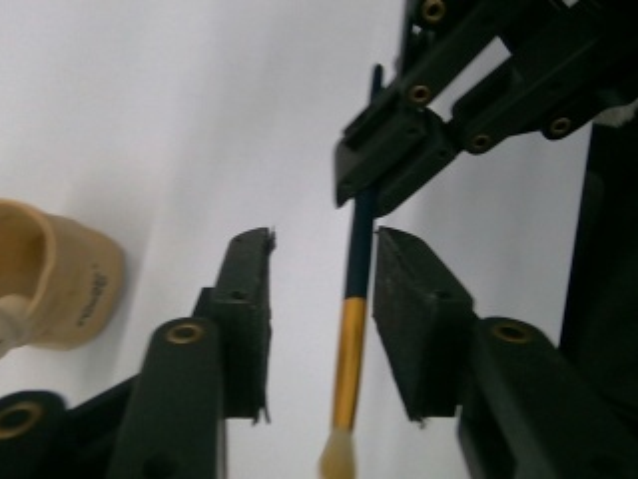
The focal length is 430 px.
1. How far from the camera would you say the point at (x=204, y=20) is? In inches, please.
about 12 in
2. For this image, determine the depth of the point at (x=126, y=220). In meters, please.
about 0.28 m
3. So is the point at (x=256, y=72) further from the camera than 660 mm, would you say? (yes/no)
no
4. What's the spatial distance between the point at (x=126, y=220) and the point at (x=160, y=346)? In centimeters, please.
about 25 cm
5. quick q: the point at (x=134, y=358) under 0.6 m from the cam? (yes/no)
yes
